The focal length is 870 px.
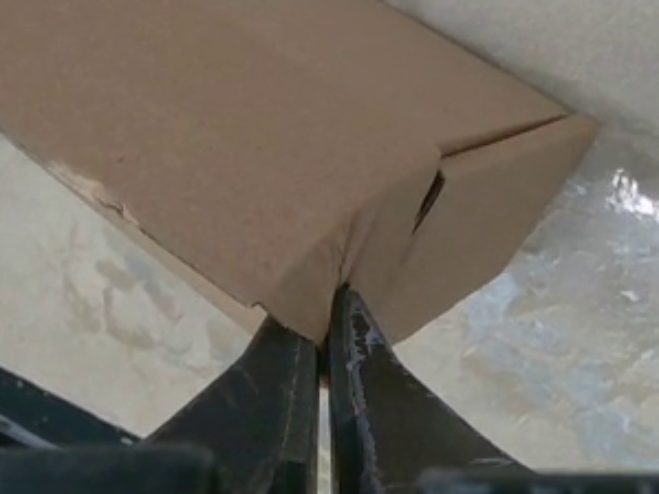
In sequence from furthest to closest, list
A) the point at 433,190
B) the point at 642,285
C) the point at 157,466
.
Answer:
the point at 642,285 → the point at 433,190 → the point at 157,466

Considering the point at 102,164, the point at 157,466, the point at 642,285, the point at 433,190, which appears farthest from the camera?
the point at 642,285

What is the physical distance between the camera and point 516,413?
0.885 ft

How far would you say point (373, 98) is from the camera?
0.546 feet

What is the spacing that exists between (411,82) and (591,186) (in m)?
0.077

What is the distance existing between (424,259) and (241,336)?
15.3cm

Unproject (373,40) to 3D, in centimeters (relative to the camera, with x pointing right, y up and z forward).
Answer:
(1.1, 4.9, 20.5)

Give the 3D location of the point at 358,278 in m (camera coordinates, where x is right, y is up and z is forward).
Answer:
(0.005, -0.005, 0.149)

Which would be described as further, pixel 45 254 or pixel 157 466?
pixel 45 254

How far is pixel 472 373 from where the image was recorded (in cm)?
27.3

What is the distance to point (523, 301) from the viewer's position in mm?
258

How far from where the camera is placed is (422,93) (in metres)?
0.185

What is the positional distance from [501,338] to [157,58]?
0.488ft

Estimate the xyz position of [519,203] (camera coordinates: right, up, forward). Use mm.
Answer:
(45, 10, 205)

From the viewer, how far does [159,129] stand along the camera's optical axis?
144 millimetres

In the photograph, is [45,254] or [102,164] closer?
[102,164]

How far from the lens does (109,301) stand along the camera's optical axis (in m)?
0.343

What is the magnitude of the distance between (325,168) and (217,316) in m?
0.183

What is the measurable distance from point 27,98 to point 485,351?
168 mm

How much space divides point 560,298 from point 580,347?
15 mm

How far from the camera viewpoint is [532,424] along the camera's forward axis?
26.8 centimetres

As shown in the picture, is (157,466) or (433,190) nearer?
(157,466)

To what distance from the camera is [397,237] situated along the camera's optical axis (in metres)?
0.155
